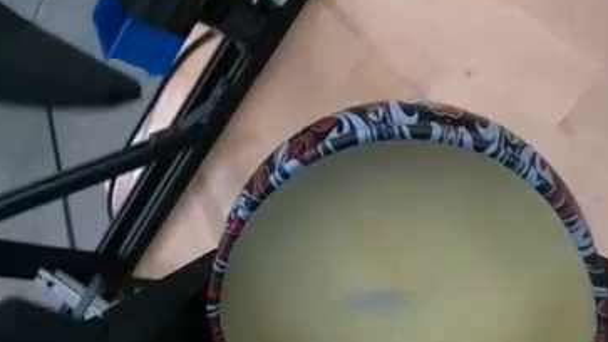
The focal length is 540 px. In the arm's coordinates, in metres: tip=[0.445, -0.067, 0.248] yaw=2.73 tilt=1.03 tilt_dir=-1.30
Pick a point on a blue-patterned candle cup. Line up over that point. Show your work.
Blue-patterned candle cup: pixel (379, 129)
Where the gripper would land: (391, 267)
Gap right in the picture ~ 0.025 m (measured parallel to the ground, though from here the point appears left of the landing spot)
Gap up in the picture ~ 0.010 m
Picture right, in the arm's axes = (cos(yaw), sin(yaw)) = (cos(2.73), sin(2.73)) = (-0.916, 0.400)
Picture up, in the arm's axes = (-sin(yaw), cos(yaw)) = (-0.400, -0.916)
Move = gap right * picture right + gap up * picture up = 0.025 * (-0.916, 0.400) + 0.010 * (-0.400, -0.916) = (-0.027, 0.001) m
Target = tip + move = (0.445, -0.067) + (-0.027, 0.001) = (0.418, -0.066) m
Length of the move = sqrt((-0.027)**2 + 0.001**2) = 0.027 m
Lined up already (within 0.02 m)? 0.027 >= 0.02, so no
